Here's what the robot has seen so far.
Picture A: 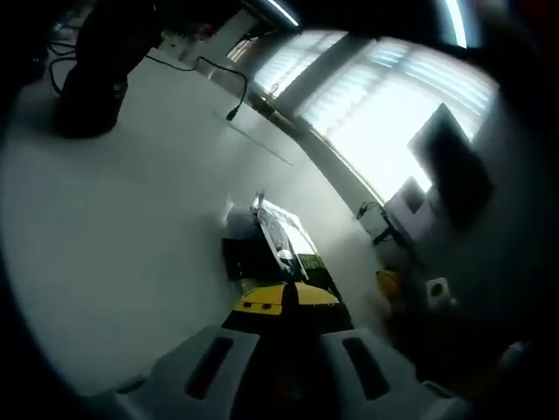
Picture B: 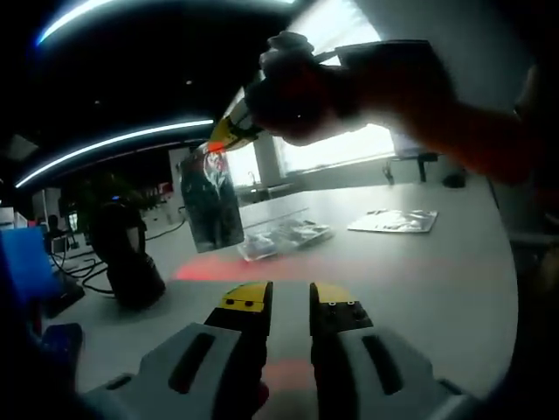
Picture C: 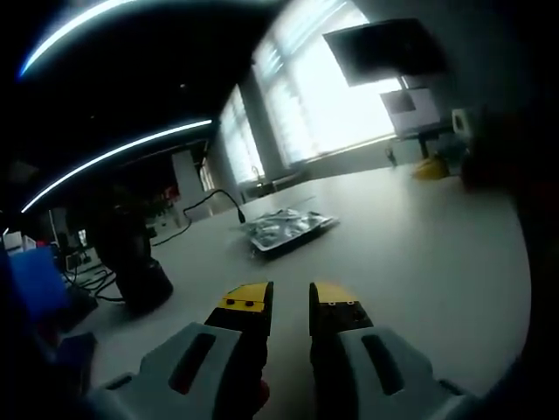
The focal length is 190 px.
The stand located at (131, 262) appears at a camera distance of 16.4 cm.
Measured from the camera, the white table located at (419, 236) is 17.4 cm away.
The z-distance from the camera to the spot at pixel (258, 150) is 264.8 cm.
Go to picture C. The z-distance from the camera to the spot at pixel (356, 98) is 112.6 cm.
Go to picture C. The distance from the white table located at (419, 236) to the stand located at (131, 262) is 35.2 cm.
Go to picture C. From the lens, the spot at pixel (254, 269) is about 25.1 cm away.
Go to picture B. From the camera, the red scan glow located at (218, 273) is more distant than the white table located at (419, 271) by 11.5 cm.
